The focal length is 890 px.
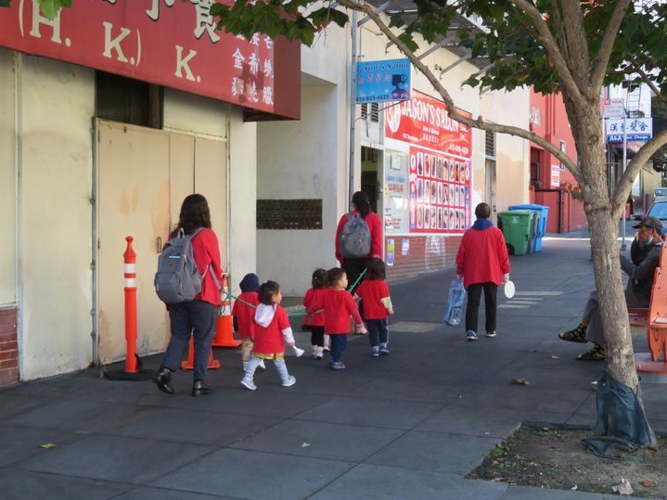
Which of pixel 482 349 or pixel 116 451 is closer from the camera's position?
pixel 116 451

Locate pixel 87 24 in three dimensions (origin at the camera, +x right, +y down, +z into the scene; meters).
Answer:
(-2.23, -2.04, 8.10)

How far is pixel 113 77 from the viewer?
31.7ft

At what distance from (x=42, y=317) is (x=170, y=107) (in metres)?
3.01

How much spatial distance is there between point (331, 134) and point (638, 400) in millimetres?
9910

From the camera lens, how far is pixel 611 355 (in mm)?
5878

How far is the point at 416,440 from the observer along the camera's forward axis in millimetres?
6272

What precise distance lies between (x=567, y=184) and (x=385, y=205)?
15.8m

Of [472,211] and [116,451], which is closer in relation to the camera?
[116,451]

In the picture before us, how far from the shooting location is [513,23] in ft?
25.6

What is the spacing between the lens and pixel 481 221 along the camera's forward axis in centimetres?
1121

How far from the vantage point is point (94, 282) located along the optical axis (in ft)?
29.9

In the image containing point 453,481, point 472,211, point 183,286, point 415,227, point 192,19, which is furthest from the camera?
point 472,211

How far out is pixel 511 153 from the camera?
1043 inches

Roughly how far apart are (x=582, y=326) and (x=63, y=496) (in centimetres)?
620

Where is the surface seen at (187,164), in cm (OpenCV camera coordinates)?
(-172, -101, 1054)

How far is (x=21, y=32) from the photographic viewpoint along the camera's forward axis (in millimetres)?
7419

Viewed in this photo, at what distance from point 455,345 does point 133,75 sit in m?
4.83

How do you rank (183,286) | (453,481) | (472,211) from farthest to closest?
(472,211)
(183,286)
(453,481)

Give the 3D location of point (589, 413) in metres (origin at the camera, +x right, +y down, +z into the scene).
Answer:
(2.01, 1.28, 6.96)

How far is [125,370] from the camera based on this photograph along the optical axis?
29.1ft

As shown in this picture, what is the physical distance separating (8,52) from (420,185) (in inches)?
471

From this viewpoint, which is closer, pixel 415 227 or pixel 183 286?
pixel 183 286
